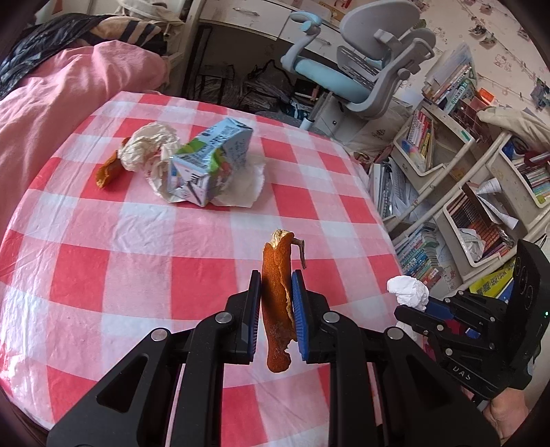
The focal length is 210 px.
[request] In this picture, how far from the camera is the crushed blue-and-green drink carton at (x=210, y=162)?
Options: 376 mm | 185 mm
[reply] 185 mm
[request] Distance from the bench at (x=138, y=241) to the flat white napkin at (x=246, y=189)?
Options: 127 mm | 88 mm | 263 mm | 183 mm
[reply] 127 mm
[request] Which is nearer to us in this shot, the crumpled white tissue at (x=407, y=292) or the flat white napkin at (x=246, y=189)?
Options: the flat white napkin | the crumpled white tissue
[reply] the crumpled white tissue
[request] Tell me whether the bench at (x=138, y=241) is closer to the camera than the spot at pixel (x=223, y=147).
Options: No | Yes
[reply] Yes
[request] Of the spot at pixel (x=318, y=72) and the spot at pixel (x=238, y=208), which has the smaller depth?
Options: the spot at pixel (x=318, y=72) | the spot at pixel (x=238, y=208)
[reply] the spot at pixel (x=238, y=208)
